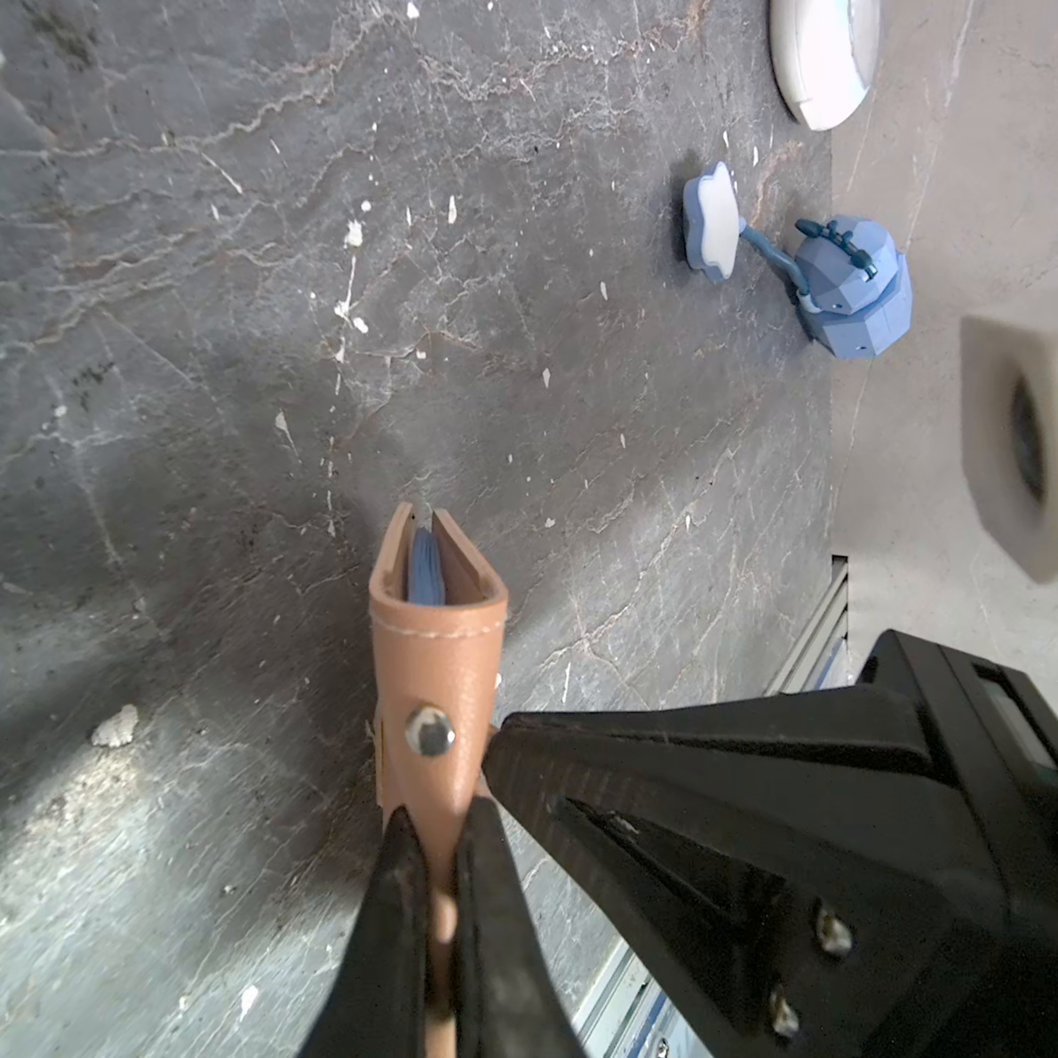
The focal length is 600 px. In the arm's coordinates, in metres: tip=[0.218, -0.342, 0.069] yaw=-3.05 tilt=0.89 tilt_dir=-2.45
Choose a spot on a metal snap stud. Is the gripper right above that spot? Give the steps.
Metal snap stud: pixel (430, 735)
Where the gripper would land: (258, 747)
Error right in the picture: about -0.010 m, after correcting for the viewing angle (in raw pixels, the point is right of the landing spot)
Error up in the picture: about 0.022 m
Picture right, in the arm's axes = (cos(yaw), sin(yaw)) = (cos(-3.05), sin(-3.05)) = (-0.996, -0.091)
Picture up, in the arm's axes = (-sin(yaw), cos(yaw)) = (0.091, -0.996)
Move = error right * picture right + error up * picture up = -0.010 * (-0.996, -0.091) + 0.022 * (0.091, -0.996) = (0.012, -0.021) m
New position = tip + move = (0.218, -0.342) + (0.012, -0.021) = (0.230, -0.363) m
Length of the move = sqrt(0.012^2 + (-0.021)^2) = 0.024 m
Lined up (within 0.02 m)? 0.024 >= 0.02, so no
